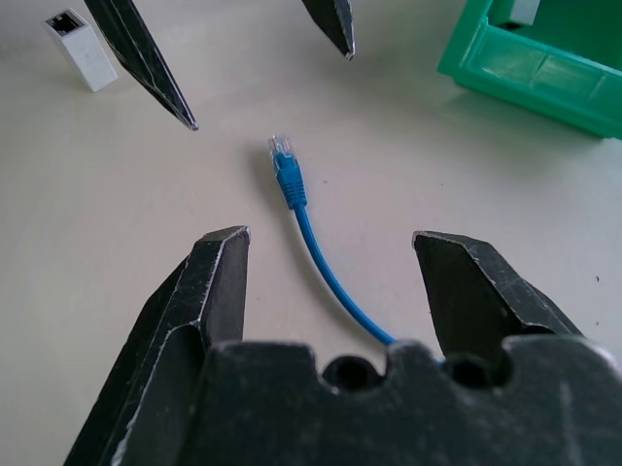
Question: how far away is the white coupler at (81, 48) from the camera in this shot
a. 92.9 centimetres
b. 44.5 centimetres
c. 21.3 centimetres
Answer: c. 21.3 centimetres

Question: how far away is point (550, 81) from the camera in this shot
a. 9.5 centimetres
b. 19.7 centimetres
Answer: b. 19.7 centimetres

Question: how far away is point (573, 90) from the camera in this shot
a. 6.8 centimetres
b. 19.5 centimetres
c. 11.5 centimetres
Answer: b. 19.5 centimetres

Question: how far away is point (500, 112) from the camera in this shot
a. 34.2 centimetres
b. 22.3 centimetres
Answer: b. 22.3 centimetres

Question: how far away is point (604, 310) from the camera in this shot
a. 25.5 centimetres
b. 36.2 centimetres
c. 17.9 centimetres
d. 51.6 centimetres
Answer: c. 17.9 centimetres

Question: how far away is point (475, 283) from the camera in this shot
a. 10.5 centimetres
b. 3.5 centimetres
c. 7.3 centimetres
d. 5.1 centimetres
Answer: c. 7.3 centimetres

